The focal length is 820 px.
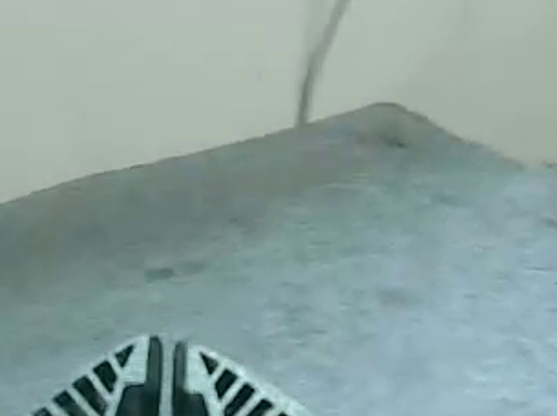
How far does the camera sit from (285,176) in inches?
20.32

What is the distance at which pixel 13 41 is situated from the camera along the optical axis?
0.45 metres

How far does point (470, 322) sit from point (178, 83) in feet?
0.80

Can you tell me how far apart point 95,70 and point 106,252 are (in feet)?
0.39

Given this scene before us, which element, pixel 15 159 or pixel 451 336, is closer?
pixel 451 336

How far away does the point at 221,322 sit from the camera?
0.38 metres

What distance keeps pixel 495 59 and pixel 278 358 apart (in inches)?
16.62

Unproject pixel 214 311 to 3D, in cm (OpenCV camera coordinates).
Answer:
(-3.0, 4.9, 38.6)

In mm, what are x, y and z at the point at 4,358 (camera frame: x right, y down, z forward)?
(-119, 66, 353)

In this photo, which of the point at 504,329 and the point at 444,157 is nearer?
the point at 504,329

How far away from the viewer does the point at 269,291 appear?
1.317 feet

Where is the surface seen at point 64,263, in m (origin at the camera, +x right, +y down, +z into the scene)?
(-0.111, 0.029, 0.422)

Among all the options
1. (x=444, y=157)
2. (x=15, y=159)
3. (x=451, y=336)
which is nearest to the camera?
(x=451, y=336)

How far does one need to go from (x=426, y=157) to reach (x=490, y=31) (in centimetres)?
18.2

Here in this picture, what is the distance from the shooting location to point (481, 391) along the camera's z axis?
0.34m

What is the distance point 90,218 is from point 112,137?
66 mm

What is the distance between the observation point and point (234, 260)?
42.6 centimetres

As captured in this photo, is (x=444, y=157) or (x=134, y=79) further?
(x=444, y=157)

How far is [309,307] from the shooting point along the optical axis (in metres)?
0.39

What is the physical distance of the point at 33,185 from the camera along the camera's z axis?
490 millimetres

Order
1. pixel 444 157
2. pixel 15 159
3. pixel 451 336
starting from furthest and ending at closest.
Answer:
pixel 444 157 → pixel 15 159 → pixel 451 336

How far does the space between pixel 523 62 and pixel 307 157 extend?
266mm

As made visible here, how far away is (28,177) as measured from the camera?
48.6 cm
